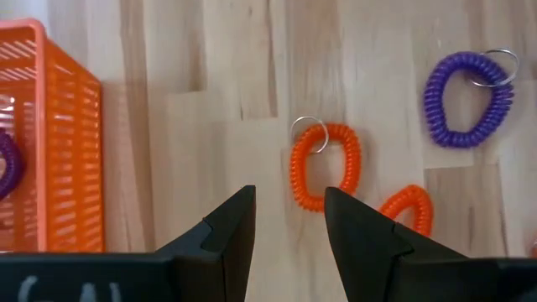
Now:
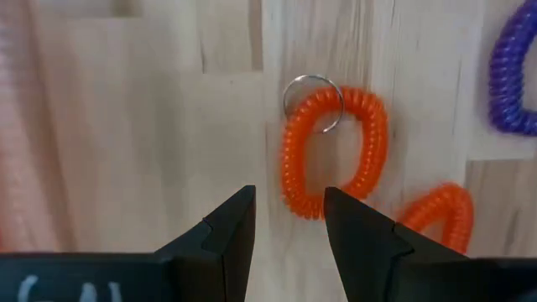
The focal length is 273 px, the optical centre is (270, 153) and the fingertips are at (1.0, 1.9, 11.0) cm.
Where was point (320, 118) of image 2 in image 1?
[315, 143]
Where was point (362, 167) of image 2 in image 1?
[345, 174]
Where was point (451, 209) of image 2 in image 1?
[415, 202]
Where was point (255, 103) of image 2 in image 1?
[273, 137]
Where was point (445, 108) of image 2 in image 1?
[399, 133]
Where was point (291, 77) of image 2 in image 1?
[295, 119]
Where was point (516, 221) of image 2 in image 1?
[473, 215]
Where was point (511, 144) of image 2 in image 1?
[455, 156]
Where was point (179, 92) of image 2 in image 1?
[227, 134]
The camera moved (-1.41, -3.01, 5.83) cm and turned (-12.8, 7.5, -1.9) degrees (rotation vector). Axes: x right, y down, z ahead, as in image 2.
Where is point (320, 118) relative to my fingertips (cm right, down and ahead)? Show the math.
Same point in image 1: (315, 143)
Lens distortion: small
Corrected for the turn = (315, 143) rotated by (12.8, -7.5, 1.9) degrees = (281, 82)
Parallax in x = 281 - 320 = -39 px
Pixels from centre = 281 - 270 = 11 px
Depth = (focal length * move right - pixels from centre * move ahead) / parallax = (273 * (-1.41) - 11 * 5.83) / (-39) = (-384.93 - 64.13) / (-39) = -449.06 / (-39) = 11.5 cm
Right of the camera = (x - centre x) * depth / focal length = (320 - 270) * 11.5 / 273 = 2.1 cm
Down from the camera = (y - centre y) * depth / focal length = (118 - 153) * 11.5 / 273 = -1.5 cm
Offset = (right, down, depth) - fingertips = (2.1, -1.5, 11.5) - (1.0, 1.9, 11.0) = (1.1, -3.4, 0.5) cm
Between the fingers? no
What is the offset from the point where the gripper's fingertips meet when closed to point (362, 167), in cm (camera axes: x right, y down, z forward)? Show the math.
Same point in image 1: (345, 174)
Lens distortion: small
Corrected for the turn = (345, 174) rotated by (12.8, -7.5, 1.9) degrees = (308, 115)
Parallax in x = 308 - 362 = -54 px
Pixels from centre = 308 - 270 = 38 px
Depth = (focal length * move right - pixels from centre * move ahead) / parallax = (273 * (-1.41) - 38 * 5.83) / (-54) = (-384.93 - 221.54) / (-54) = -606.47 / (-54) = 11.2 cm
Right of the camera = (x - centre x) * depth / focal length = (362 - 270) * 11.2 / 273 = 3.8 cm
Down from the camera = (y - centre y) * depth / focal length = (167 - 153) * 11.2 / 273 = 0.6 cm
Offset = (right, down, depth) - fingertips = (3.8, 0.6, 11.2) - (1.0, 1.9, 11.0) = (2.8, -1.3, 0.2) cm
Between the fingers? maybe
